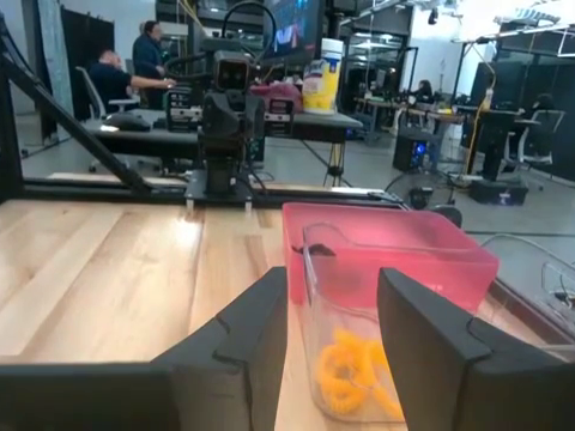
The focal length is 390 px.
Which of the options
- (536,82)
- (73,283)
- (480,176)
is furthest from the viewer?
(536,82)

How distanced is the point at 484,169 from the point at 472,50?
1.812 m

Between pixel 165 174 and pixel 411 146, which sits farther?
pixel 411 146

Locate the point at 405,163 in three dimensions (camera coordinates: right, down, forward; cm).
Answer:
(146.1, -64.3, 476.0)

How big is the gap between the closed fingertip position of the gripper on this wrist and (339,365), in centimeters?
24.7

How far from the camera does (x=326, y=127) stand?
42.09 inches

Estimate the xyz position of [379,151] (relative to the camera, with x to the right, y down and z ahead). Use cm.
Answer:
(130.5, -90.8, 548.5)

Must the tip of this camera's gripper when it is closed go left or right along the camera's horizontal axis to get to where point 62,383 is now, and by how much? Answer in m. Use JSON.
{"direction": "left", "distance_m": 0.034}

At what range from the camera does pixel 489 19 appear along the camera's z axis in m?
4.860

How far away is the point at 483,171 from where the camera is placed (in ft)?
14.160

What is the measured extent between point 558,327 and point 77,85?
4889 millimetres

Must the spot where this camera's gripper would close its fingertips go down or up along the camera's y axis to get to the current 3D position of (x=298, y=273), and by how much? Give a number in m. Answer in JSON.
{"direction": "down", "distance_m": 0.046}

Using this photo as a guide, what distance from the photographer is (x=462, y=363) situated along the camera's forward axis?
6.1cm

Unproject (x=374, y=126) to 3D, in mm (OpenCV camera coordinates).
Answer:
(1259, -1288, 5586)

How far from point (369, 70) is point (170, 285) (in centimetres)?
568.1

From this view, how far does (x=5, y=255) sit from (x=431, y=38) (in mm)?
5779

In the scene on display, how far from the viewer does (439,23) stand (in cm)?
513.9

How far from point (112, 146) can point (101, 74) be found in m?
2.875

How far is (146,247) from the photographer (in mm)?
553

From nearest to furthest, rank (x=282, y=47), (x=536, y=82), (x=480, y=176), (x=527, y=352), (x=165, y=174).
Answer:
(x=527, y=352)
(x=165, y=174)
(x=282, y=47)
(x=480, y=176)
(x=536, y=82)

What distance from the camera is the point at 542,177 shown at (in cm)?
507.5

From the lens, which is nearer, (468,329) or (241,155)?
(468,329)

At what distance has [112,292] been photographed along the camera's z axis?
0.440m

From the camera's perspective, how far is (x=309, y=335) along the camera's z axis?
0.372 meters

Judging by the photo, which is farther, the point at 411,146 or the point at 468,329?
the point at 411,146

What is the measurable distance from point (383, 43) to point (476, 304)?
5.678m

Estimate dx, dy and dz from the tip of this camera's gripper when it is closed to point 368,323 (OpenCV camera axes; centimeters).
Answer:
(7.5, 10.0, 31.4)
